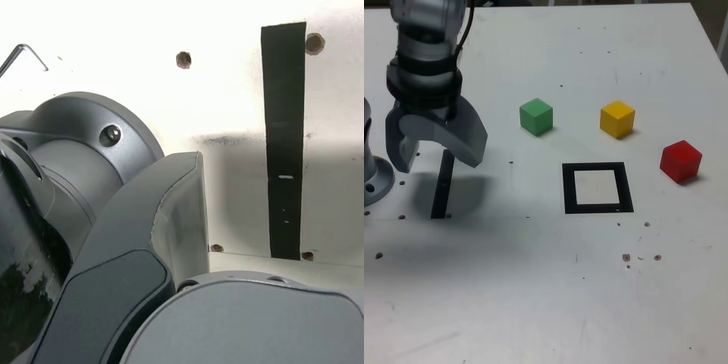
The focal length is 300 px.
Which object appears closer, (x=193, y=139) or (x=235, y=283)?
(x=235, y=283)

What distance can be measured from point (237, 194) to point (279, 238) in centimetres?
4.4

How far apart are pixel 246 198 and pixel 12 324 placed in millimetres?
136

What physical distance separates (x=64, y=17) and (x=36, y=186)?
100mm

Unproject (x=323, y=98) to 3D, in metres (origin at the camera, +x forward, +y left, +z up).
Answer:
(0.142, -0.070, 0.042)

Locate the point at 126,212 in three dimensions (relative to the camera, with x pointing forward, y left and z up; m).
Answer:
(0.087, 0.016, -0.009)

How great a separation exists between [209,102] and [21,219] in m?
0.107

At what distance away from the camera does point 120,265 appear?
7.2 centimetres

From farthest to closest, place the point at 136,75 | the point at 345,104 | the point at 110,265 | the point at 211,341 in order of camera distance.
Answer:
the point at 136,75 > the point at 345,104 > the point at 110,265 > the point at 211,341

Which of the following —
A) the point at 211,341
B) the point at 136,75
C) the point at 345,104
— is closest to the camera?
the point at 211,341

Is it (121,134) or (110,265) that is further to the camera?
(121,134)

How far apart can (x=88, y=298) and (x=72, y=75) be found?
0.505 ft

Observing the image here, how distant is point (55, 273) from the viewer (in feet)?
0.450

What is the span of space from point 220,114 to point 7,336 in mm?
140

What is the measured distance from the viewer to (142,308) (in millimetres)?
63

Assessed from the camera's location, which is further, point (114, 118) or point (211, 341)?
point (114, 118)

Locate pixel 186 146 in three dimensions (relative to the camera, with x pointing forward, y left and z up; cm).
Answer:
(18.3, -0.3, 2.2)

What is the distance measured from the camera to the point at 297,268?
208mm

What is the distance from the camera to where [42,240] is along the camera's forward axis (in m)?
0.130

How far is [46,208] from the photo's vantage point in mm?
131

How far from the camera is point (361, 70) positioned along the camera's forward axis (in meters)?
0.131

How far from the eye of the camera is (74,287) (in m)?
0.069

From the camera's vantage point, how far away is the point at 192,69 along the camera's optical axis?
0.513 feet
